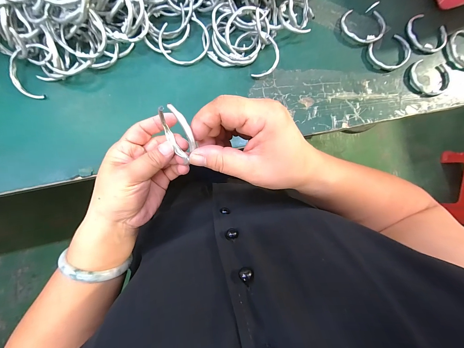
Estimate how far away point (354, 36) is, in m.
0.310
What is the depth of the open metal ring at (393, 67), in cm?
32.0
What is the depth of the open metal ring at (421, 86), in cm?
32.0
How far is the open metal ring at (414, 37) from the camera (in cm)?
32.6
